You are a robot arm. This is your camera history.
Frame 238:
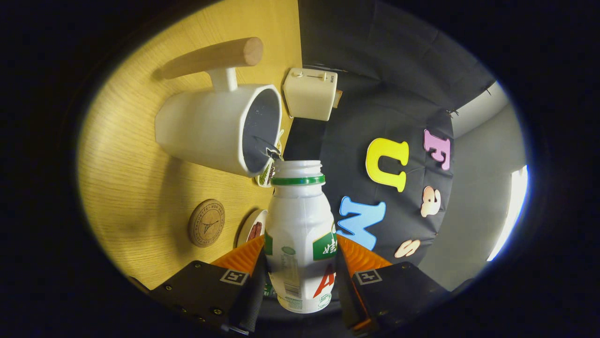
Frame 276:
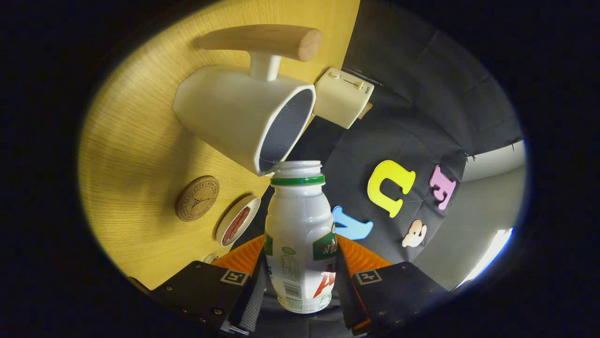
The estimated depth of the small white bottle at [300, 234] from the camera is 0.09m.
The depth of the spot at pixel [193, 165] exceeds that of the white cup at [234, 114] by 0.09m.
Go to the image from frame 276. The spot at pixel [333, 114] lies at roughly 0.51m from the camera.
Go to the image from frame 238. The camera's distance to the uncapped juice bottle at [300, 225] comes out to 0.09m.
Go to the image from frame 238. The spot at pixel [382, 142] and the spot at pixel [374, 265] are 0.89m apart.
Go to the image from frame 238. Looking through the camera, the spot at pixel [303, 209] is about 0.10m away.
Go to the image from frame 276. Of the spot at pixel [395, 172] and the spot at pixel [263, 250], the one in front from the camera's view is the spot at pixel [263, 250].
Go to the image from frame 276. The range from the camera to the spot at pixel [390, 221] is 0.79m.
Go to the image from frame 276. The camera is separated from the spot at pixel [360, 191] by 0.78m.
